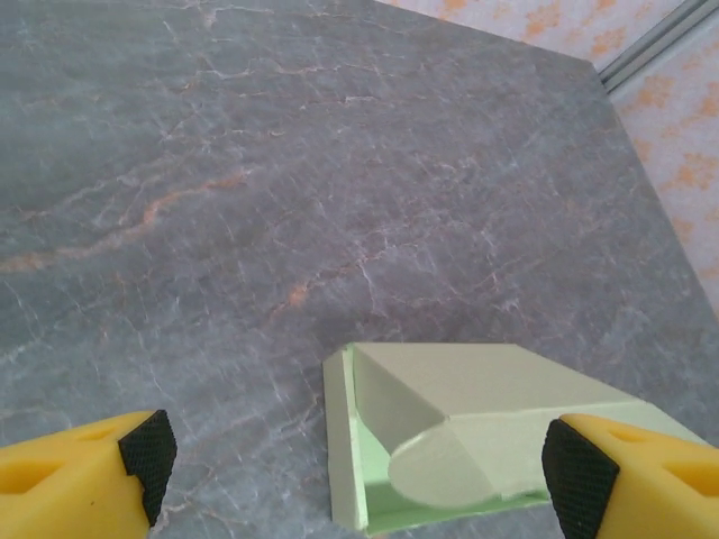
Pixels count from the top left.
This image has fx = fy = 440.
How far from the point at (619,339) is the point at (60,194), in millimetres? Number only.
513
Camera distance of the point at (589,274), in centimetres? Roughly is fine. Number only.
48
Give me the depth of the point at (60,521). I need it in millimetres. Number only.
61
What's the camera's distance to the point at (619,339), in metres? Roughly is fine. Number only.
0.46
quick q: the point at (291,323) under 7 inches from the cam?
nope
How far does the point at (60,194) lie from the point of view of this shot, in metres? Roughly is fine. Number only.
0.28
